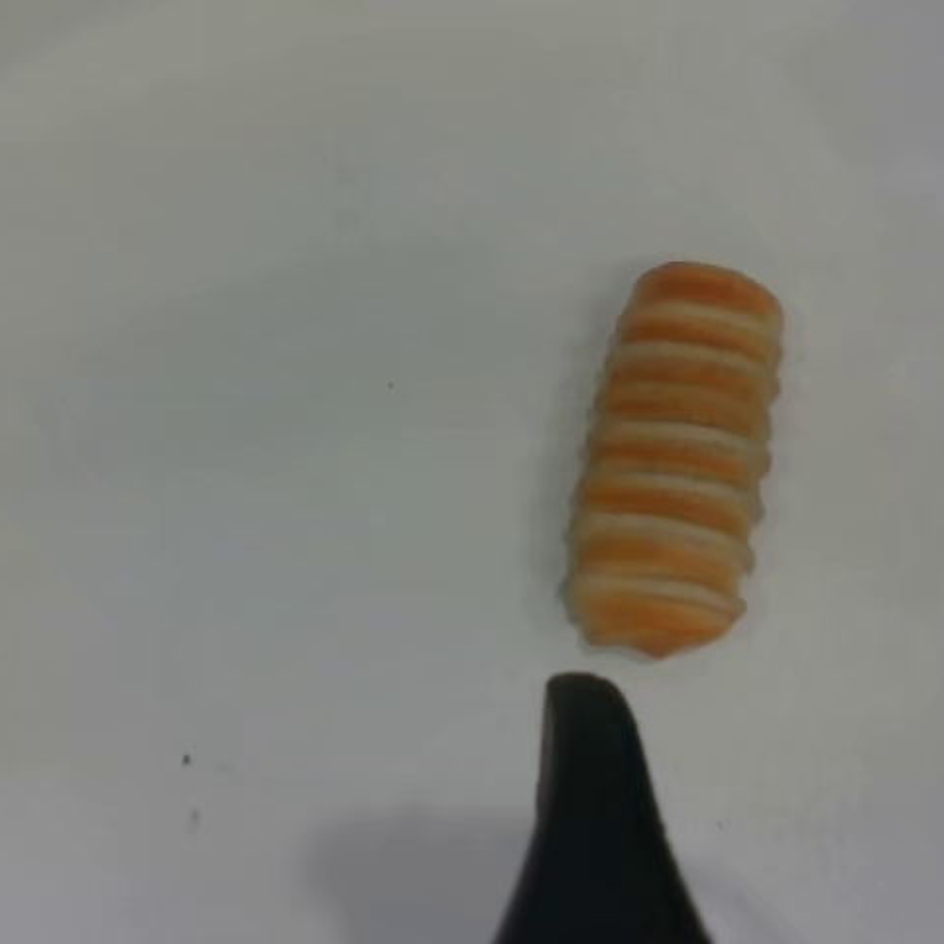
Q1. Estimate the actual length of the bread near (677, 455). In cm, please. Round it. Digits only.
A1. 15

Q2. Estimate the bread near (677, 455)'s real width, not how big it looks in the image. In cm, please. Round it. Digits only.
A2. 7

